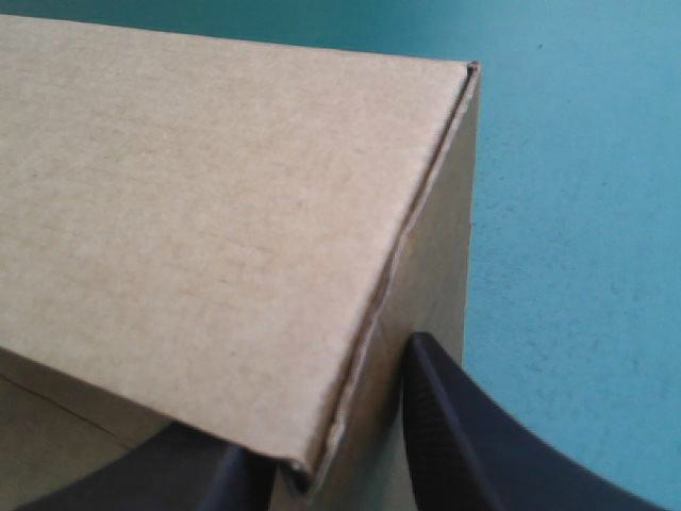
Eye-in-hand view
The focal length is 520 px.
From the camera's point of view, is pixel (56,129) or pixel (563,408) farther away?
Pixel (563,408)
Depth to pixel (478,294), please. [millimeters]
290 mm
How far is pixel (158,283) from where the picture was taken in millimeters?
88 mm
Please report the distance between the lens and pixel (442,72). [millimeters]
114 mm
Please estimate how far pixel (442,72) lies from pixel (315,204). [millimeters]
44 mm
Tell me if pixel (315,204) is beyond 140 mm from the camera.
Nope
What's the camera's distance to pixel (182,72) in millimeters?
124 mm
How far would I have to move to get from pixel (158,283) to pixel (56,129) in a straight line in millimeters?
58 mm
